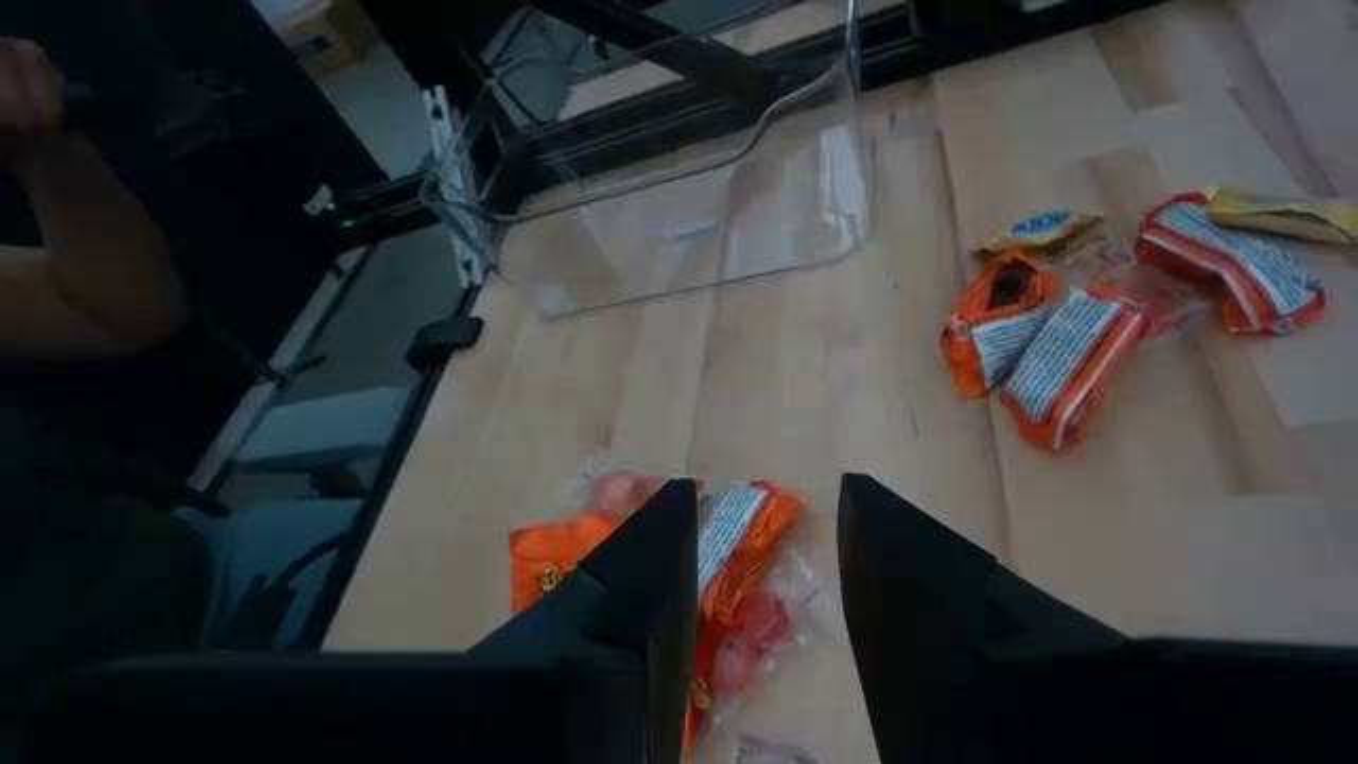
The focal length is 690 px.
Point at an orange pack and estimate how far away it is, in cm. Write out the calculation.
Position in the image: (998, 317)
Endpoints: (953, 380), (1033, 263)
Span in pixels = sqrt((1033 - 953)^2 + (380 - 263)^2) = 142 px
Actual span ≈ 6.3 cm
Depth = focal length * actual span / span in pixels = 690 * 6.3 / 142 = 30.6 cm
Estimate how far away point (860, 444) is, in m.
0.30
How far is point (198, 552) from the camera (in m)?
0.71
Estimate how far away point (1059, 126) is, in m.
0.38
